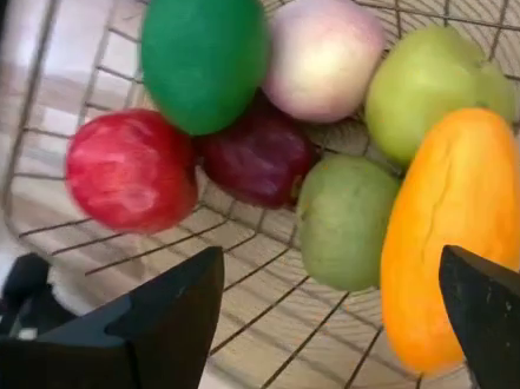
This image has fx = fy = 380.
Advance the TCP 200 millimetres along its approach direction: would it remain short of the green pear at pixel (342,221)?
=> nope
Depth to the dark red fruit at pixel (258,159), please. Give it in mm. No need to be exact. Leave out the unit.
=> 227
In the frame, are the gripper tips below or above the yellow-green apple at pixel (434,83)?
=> below
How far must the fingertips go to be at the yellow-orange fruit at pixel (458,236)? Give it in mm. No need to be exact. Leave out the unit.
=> 62
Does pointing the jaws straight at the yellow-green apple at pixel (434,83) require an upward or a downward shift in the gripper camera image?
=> up
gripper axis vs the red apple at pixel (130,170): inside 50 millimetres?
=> nope
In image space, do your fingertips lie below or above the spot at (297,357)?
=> above
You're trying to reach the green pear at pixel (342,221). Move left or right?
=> right
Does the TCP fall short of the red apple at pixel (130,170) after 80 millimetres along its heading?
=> yep
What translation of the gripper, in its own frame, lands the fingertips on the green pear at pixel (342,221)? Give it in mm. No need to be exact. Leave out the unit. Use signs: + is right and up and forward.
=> 14, -26, 87
